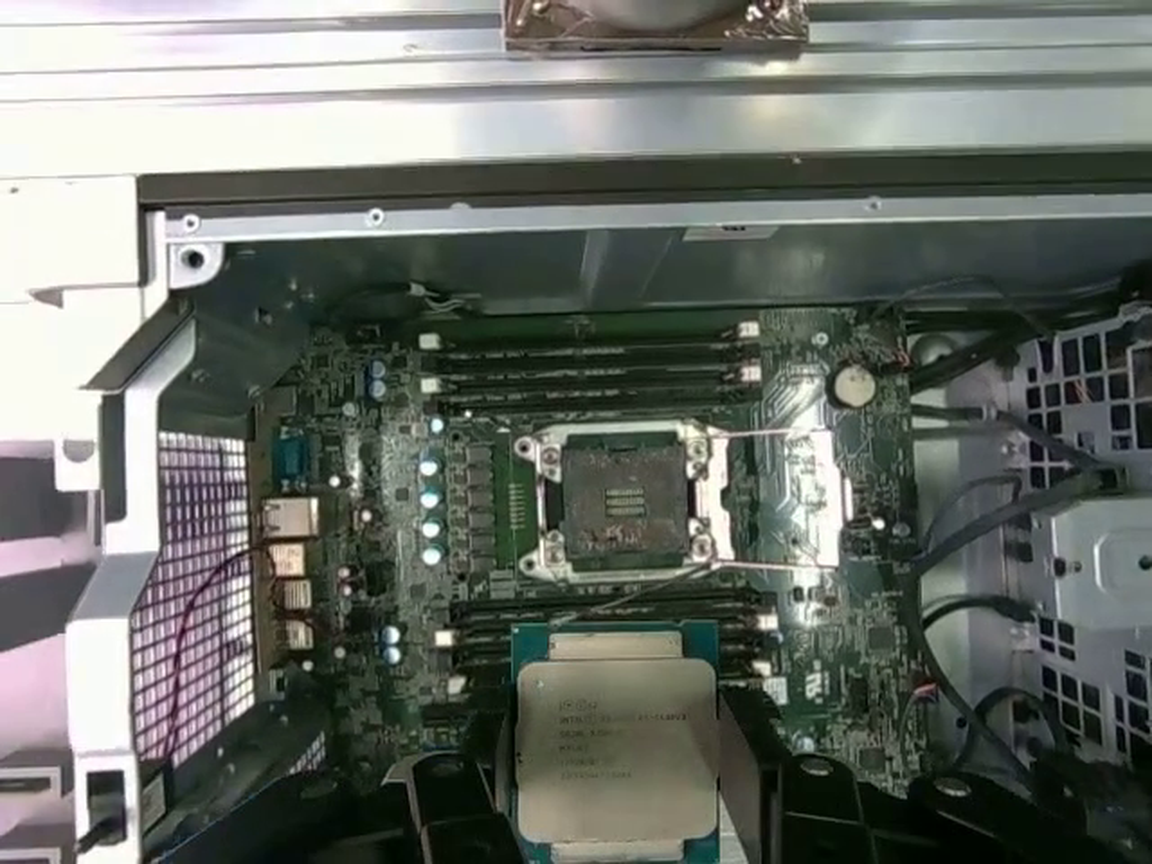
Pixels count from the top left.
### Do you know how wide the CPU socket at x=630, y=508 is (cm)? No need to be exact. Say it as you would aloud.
nine centimetres

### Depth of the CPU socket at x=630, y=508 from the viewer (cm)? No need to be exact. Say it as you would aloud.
thirty-four centimetres

